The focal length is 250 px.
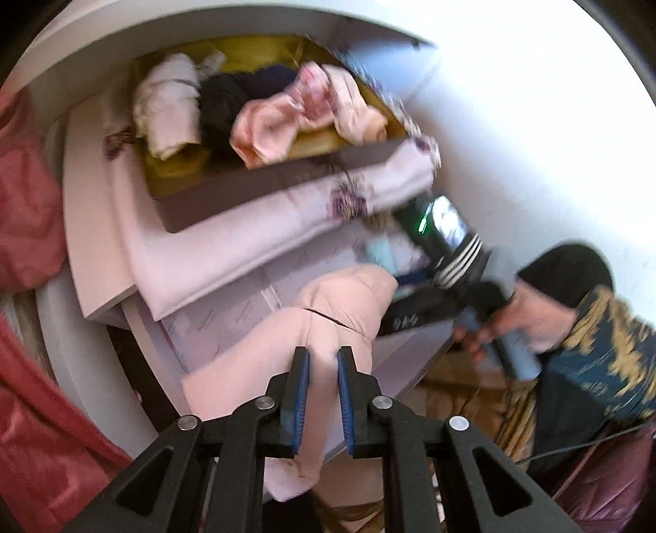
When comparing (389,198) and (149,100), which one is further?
(389,198)

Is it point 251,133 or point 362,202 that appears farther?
point 362,202

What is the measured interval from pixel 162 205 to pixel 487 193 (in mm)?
476

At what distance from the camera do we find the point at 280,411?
77 mm

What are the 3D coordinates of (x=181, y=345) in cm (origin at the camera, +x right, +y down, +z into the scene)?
(-15.5, 7.0, 23.4)

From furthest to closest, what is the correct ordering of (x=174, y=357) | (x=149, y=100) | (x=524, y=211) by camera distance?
(x=524, y=211), (x=174, y=357), (x=149, y=100)

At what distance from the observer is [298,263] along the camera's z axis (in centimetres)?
30.0

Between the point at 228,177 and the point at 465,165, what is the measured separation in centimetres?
40.8

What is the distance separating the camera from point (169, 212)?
141 mm

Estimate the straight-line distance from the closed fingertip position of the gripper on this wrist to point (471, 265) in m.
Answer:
0.135

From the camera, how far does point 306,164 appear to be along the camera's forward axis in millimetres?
184

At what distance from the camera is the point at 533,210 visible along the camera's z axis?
311mm

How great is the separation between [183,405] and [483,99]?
55.7 centimetres

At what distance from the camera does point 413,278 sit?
0.258 meters

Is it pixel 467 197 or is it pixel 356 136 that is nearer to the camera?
pixel 356 136

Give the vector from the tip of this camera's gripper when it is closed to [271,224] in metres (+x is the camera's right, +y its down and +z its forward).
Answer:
(-0.043, -0.080, 0.067)

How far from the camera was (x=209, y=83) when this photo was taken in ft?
0.561

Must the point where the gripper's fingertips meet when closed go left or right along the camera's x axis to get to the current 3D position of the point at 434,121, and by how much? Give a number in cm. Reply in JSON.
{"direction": "right", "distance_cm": 19.6}

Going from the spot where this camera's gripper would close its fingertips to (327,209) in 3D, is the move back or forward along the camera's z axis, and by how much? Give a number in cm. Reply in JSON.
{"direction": "forward", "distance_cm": 9.3}

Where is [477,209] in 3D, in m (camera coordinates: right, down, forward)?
(0.291, -0.135, 0.403)

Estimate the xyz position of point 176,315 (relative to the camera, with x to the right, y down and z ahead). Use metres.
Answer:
(-0.163, 0.038, 0.241)

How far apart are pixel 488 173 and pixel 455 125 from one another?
100 millimetres

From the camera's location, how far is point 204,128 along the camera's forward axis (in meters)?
0.177

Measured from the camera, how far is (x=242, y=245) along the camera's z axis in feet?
0.609

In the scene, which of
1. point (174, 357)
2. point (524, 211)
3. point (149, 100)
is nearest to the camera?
point (149, 100)

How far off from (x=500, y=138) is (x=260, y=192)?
0.382 metres

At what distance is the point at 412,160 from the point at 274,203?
18.5 cm
